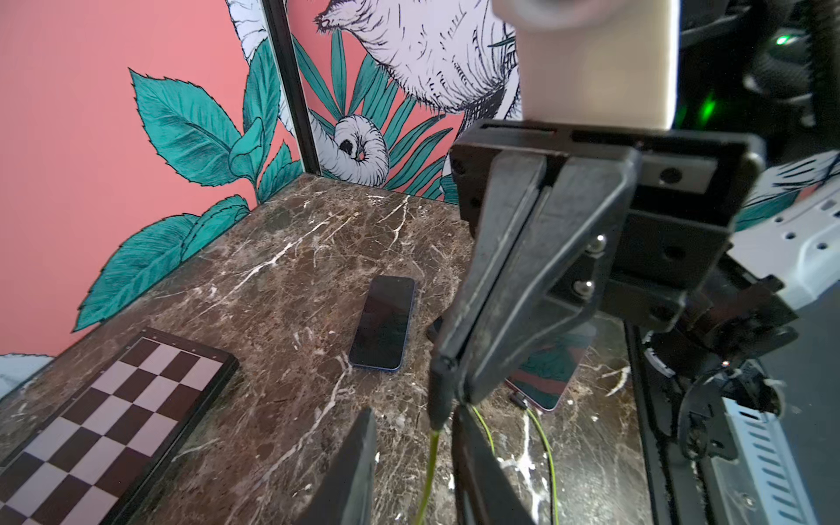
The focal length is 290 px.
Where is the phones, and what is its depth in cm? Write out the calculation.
Position in the image: (384, 325)
Opposite edges: (373, 370), (392, 276)
Span in the image = √((392 − 373)² + (370 − 276)²) = 96 px
Actual span ≈ 14.5 cm
Distance = focal length × actual span / span in the image = 290 × 14.5 / 96 = 43.8 cm
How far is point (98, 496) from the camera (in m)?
0.264
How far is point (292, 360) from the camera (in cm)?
38.8
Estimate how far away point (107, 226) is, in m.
0.451
